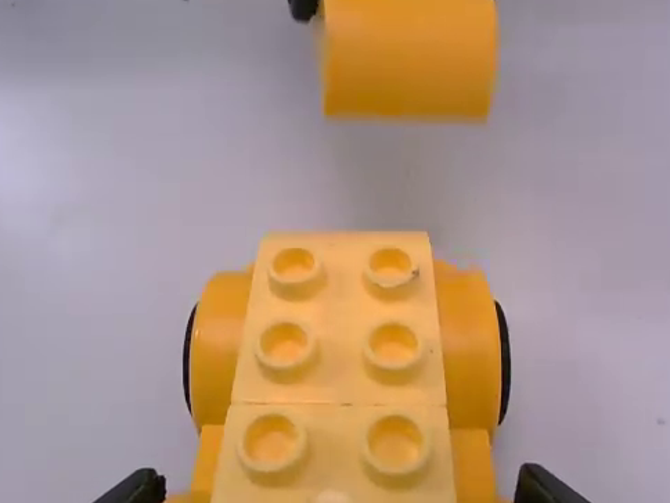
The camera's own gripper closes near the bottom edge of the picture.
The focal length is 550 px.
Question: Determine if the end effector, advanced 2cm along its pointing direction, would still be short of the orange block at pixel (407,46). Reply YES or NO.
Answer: YES

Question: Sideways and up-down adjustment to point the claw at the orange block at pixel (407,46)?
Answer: right 1.2cm / up 7.1cm

